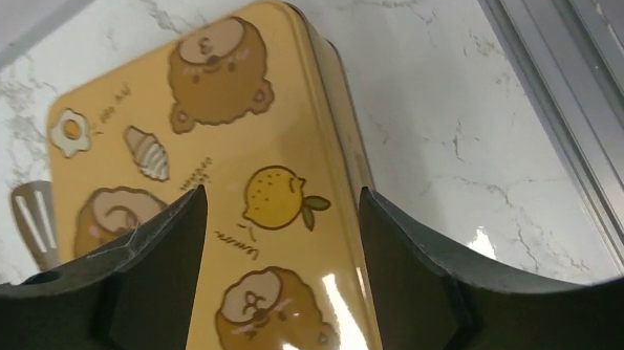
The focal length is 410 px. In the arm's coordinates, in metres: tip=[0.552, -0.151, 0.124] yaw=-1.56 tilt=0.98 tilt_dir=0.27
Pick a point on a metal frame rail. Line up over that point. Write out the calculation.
Metal frame rail: at (519, 5)
Going straight down, the gripper lands at: (313, 193)
Gap right in the picture ≈ 0.098 m
Gap up in the picture ≈ 0.100 m
Picture right, in the arm's axes = (cos(yaw), sin(yaw)) = (cos(-1.56), sin(-1.56)) = (0.011, -1.000)
Picture up, in the arm's axes = (-sin(yaw), cos(yaw)) = (1.000, 0.011)
Move = gap right × picture right + gap up × picture up = 0.098 × (0.011, -1.000) + 0.100 × (1.000, 0.011) = (0.101, -0.097) m
Goal = tip + move = (0.552, -0.151) + (0.101, -0.097) = (0.653, -0.248) m
Length of the move = √(0.101² + (-0.097)²) = 0.140 m
Lined up before moving (within 0.02 m)? 0.140 ≥ 0.02, so no
